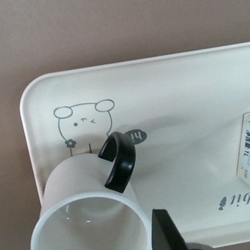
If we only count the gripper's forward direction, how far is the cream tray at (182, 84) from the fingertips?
Approx. 12.8cm.
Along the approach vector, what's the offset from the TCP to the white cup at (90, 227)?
13.6cm or so.
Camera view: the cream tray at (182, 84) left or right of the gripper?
Pretty sure it's right.
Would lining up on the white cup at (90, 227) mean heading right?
yes
